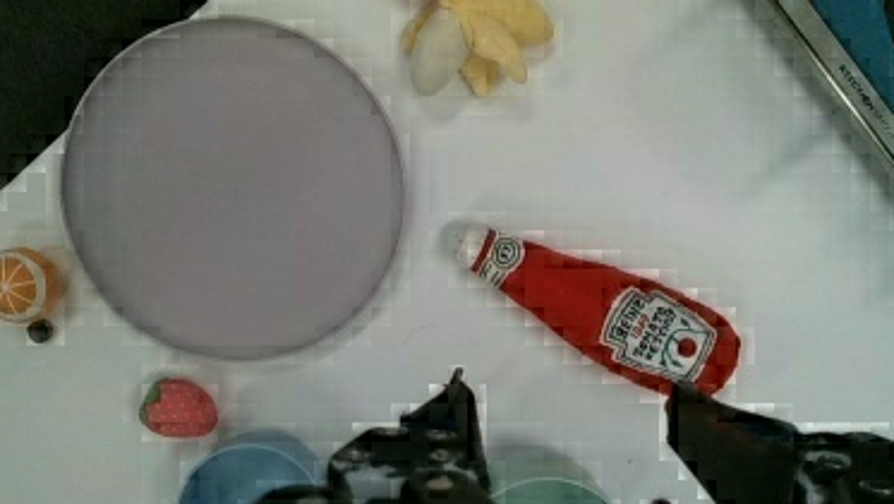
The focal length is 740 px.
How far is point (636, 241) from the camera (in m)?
0.57
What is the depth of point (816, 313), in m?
0.57
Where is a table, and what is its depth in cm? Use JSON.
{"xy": [823, 241], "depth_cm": 57.0}
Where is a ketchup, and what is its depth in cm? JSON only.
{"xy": [600, 315], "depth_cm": 54.9}
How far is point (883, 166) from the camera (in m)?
0.57
